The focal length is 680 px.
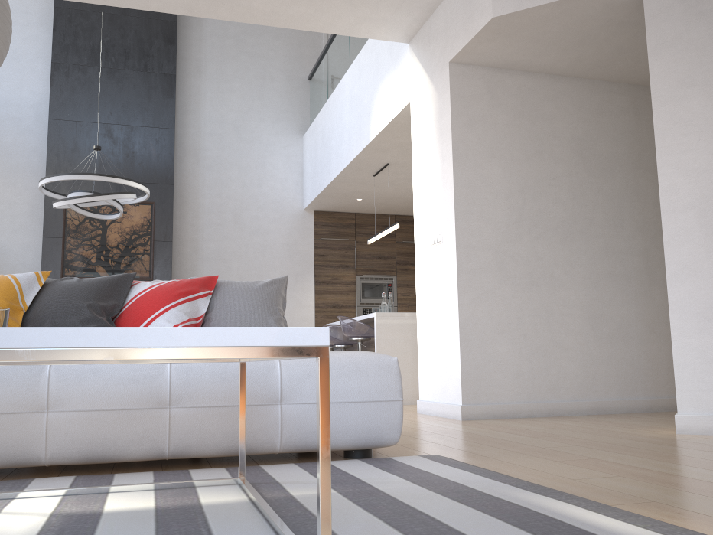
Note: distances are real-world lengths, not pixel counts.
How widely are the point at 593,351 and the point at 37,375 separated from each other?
12.3ft

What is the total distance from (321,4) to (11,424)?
375cm

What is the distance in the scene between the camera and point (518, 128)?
4931 millimetres

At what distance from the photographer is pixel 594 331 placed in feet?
16.0

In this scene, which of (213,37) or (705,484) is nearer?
(705,484)

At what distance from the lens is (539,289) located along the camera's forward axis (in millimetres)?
4799

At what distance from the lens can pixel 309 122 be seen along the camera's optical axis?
960cm

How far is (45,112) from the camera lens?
8.57 m

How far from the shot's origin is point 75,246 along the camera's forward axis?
8.14 meters

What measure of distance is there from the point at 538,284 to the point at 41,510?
147 inches

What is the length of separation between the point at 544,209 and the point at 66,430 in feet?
11.8

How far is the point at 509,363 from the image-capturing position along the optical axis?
4650mm

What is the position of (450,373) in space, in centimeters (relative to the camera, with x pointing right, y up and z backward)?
(65, -73, -469)

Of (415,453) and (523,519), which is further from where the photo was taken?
(415,453)

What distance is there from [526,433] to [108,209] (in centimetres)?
635

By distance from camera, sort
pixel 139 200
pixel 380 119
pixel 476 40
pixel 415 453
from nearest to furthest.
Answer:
pixel 415 453 → pixel 476 40 → pixel 380 119 → pixel 139 200

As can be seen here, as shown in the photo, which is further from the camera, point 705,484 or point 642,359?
point 642,359

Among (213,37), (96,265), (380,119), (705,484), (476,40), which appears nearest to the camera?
(705,484)

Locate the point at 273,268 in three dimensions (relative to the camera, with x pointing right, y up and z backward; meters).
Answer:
(-1.12, -0.01, -9.15)

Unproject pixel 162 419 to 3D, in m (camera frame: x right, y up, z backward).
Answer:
(-0.70, -0.55, -2.46)

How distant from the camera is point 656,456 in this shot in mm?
2683

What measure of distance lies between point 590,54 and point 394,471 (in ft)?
11.8

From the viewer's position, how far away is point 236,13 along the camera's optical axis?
5.08 meters
